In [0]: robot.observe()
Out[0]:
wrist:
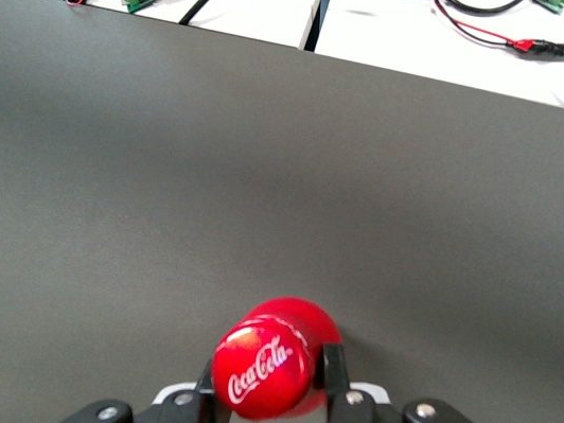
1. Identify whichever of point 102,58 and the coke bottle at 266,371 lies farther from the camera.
point 102,58
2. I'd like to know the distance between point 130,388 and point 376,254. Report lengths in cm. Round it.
20 cm
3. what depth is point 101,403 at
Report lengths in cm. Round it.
11 cm
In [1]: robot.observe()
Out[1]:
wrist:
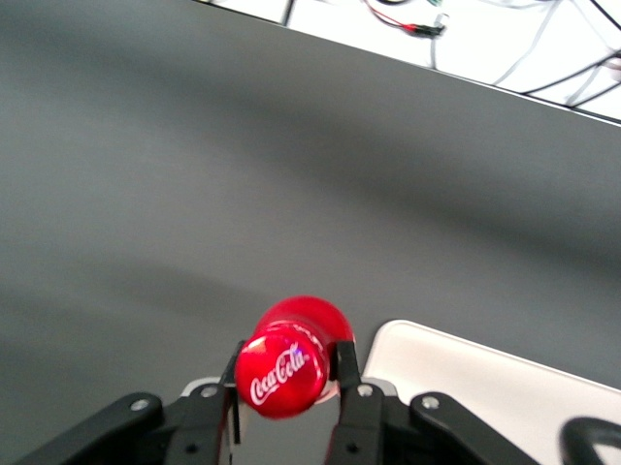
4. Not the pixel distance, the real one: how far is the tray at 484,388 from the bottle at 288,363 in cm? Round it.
50 cm
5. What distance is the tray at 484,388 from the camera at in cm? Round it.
52 cm
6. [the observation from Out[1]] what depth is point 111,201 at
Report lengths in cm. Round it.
53 cm
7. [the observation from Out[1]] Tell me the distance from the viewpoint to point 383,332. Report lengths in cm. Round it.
52 cm
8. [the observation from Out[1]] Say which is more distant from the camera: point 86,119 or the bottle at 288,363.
point 86,119
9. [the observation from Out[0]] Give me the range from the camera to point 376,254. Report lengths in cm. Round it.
30 cm
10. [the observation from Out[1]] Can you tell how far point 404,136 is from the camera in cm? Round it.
53 cm
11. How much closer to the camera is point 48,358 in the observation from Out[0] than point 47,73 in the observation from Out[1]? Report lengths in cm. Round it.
25 cm
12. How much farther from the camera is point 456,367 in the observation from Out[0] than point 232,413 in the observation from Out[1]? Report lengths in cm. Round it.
15 cm
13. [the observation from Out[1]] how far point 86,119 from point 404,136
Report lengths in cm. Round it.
46 cm
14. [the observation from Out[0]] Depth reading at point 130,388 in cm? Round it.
28 cm
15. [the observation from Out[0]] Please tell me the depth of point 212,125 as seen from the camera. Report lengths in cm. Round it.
34 cm
